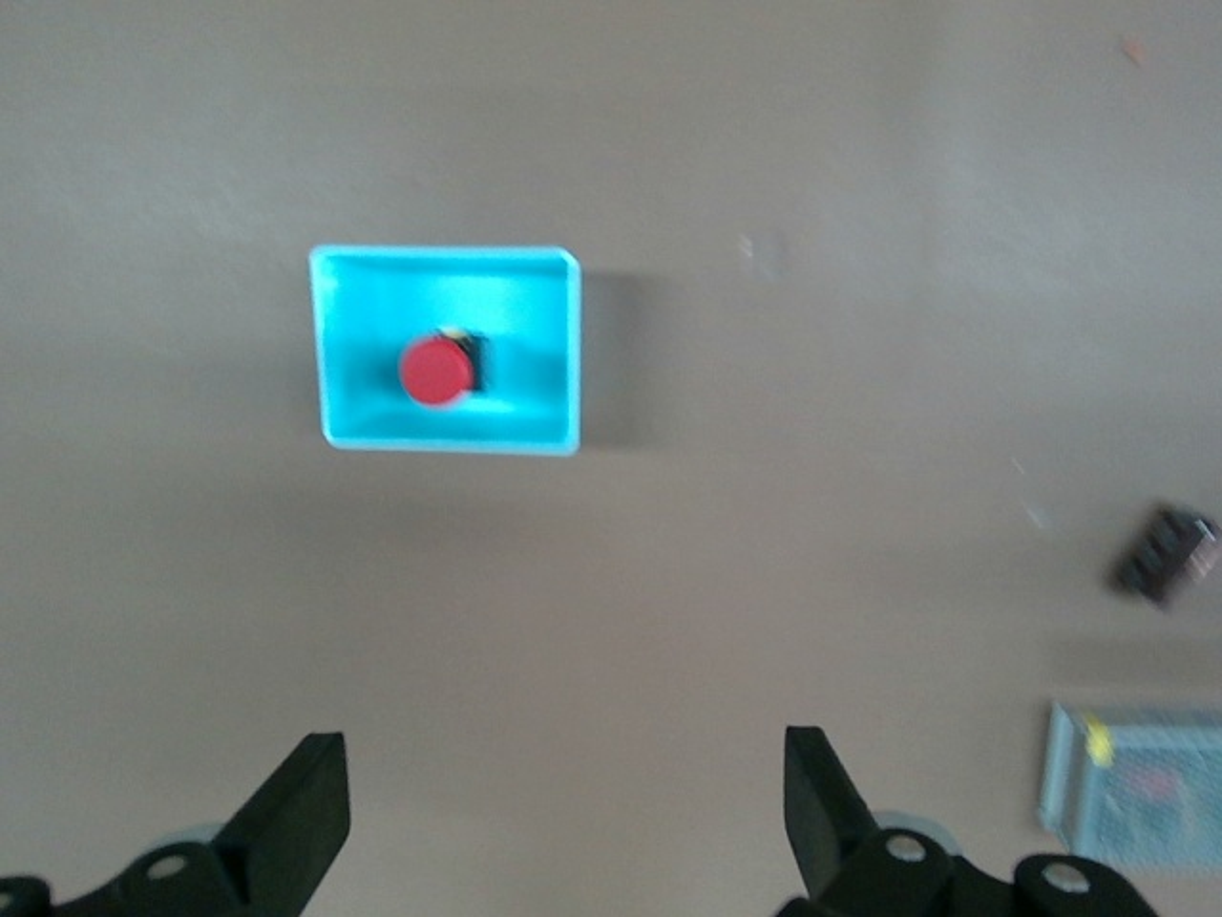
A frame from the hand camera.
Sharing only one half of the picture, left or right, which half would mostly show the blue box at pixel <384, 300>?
left
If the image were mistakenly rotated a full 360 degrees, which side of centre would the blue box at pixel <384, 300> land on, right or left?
left
